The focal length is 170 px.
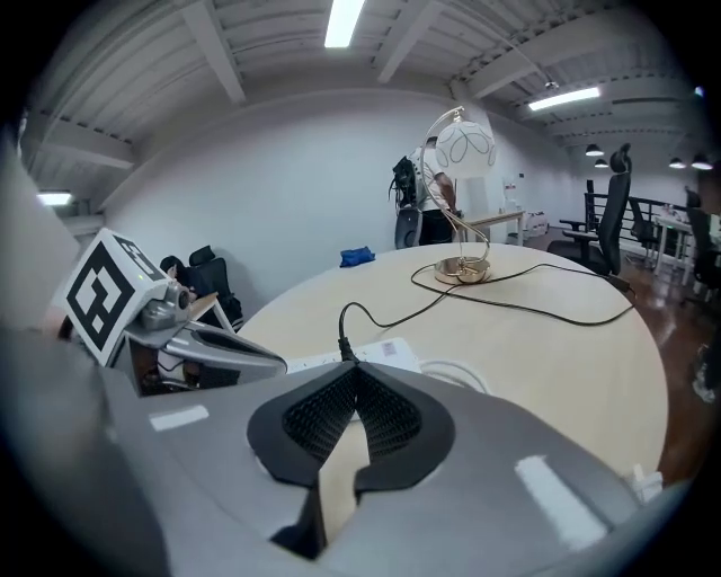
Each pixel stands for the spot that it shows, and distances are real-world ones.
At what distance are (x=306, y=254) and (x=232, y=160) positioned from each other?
1283 millimetres

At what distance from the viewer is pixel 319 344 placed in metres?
0.29

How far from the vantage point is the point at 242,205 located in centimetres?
143.1

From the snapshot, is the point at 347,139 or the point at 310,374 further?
the point at 347,139

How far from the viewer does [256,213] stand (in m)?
1.49

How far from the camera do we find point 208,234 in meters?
1.41

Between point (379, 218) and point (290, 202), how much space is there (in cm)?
95.5

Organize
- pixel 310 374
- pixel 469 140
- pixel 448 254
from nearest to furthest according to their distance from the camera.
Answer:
pixel 310 374 < pixel 469 140 < pixel 448 254

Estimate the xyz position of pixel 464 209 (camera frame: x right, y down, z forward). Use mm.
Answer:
(1436, -1028, 2049)

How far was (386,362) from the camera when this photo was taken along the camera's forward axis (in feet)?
0.60

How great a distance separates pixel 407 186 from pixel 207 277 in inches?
78.71

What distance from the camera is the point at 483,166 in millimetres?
238

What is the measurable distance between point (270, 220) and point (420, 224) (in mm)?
1430

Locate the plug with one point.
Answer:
(345, 348)

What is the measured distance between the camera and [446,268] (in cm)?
41.8

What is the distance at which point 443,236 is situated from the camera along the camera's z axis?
1319 millimetres

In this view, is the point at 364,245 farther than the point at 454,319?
Yes

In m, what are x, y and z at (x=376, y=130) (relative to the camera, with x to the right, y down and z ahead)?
(0.167, -1.674, 1.489)
